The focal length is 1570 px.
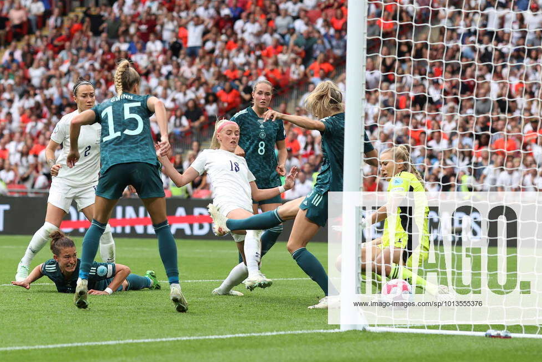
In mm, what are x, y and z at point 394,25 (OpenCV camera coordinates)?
(2899, -3651, 36810)

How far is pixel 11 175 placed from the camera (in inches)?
1648

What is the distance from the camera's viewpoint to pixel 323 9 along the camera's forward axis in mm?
44249

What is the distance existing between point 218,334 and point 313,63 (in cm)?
3113

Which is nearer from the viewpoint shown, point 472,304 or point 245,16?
point 472,304

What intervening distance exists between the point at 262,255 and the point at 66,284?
78.7 inches

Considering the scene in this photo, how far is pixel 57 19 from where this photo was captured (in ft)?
179

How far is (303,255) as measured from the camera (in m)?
13.5

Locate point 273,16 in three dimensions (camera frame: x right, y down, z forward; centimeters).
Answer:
(7, -475, 4547)

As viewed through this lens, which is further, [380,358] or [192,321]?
[192,321]

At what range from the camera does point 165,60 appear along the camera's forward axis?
47379mm

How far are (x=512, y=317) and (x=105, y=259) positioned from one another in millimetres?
6178

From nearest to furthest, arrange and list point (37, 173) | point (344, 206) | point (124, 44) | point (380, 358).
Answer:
point (380, 358) < point (344, 206) < point (37, 173) < point (124, 44)

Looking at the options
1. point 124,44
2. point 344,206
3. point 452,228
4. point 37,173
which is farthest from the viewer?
point 124,44

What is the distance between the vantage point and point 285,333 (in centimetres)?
1093

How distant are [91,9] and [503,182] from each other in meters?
30.1

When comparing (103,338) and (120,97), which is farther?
(120,97)

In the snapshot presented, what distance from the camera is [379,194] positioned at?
60.4 feet

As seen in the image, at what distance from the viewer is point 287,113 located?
40.9 m

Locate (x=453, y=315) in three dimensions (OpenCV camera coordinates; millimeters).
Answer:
(1527, 1124, 13147)

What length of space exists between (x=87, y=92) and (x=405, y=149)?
3696 millimetres

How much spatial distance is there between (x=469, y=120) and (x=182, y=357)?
18.1 m

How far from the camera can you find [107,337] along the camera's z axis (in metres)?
10.4
